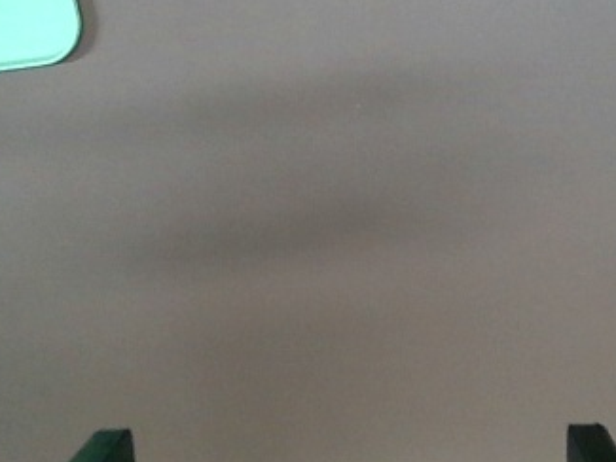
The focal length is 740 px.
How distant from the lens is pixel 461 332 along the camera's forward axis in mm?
612

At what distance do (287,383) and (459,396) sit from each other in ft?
0.494

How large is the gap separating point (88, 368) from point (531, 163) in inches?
16.96

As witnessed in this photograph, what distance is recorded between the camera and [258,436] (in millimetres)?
687

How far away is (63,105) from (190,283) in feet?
0.586

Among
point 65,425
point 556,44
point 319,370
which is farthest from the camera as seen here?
point 65,425

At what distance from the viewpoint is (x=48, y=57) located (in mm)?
597

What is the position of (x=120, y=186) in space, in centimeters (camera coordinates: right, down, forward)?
(-15.3, -3.8, 62.7)

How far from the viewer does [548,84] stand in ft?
1.732

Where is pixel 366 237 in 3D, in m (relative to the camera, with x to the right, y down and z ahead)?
(0.049, 0.005, 0.600)

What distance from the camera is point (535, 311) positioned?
593 millimetres

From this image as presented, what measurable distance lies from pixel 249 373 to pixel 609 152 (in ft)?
1.179

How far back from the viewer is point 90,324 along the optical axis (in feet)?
2.230

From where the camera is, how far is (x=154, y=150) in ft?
2.003

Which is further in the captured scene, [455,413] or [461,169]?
[455,413]

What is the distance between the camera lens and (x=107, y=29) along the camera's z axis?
0.583 metres

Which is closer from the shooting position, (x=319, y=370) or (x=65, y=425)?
(x=319, y=370)

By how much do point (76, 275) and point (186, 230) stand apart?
11.1cm

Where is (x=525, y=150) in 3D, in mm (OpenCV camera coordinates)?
(168, -62, 549)

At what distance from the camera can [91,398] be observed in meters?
0.707

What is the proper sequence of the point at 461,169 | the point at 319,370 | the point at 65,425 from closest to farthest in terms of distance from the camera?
1. the point at 461,169
2. the point at 319,370
3. the point at 65,425

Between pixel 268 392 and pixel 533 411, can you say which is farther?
pixel 268 392

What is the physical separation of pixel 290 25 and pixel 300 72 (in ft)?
0.120
